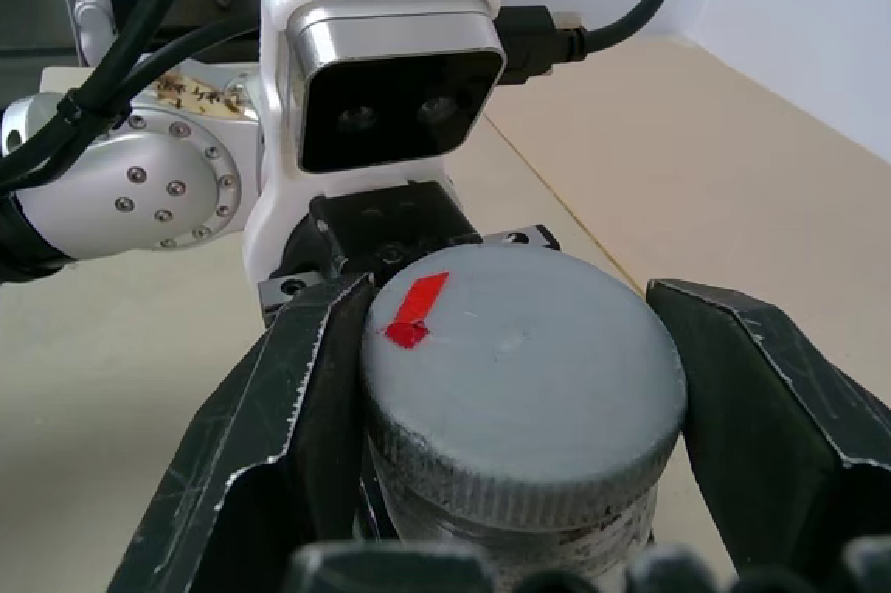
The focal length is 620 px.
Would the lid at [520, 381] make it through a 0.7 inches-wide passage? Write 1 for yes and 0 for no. 0
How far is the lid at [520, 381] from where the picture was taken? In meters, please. 0.082 meters.
